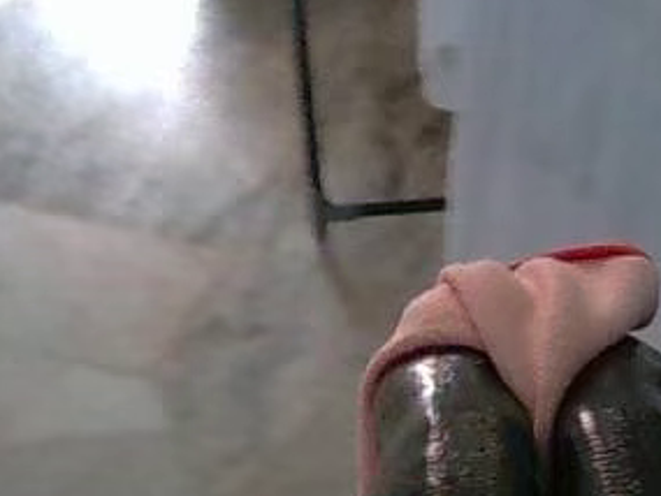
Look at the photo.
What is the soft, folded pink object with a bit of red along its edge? A piece of cloth
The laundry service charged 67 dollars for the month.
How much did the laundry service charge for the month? 67 dollars
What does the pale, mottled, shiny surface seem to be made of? It seems to be made of polished stone or tile.
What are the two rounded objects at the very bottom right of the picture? The gripper's fingers
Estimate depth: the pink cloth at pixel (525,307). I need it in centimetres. Maybe 8.1 cm.
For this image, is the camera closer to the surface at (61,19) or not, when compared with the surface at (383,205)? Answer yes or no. No
